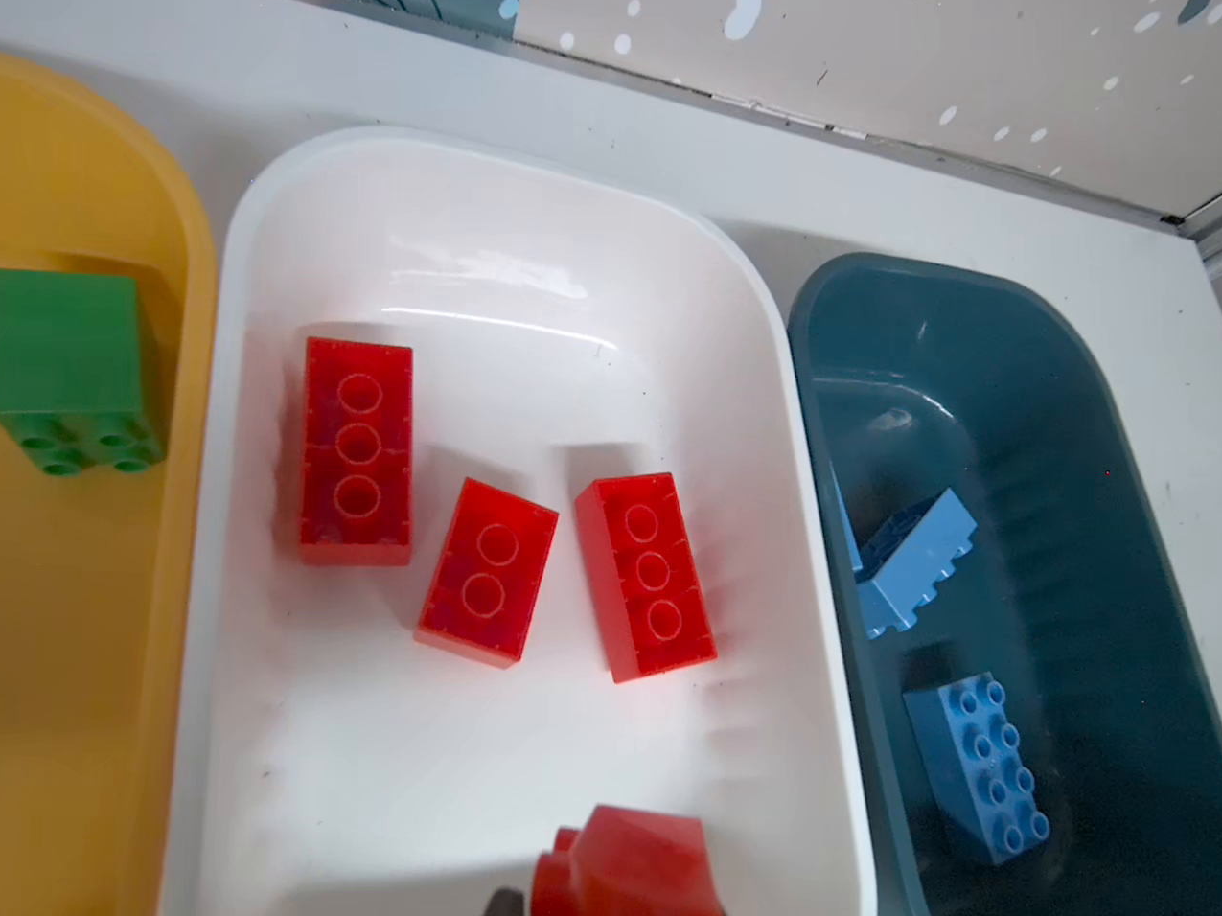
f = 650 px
(1) Seen from the camera, is the motion left or right when the hand shifts sideways from where the green brick located at (77, 409) is to where the blue brick located at (997, 820) is?
Solution: right
(2) Suppose the robot picks up the green brick located at (77, 409), then the blue brick located at (997, 820). Which way does its hand move between the picks, right or left?
Solution: right
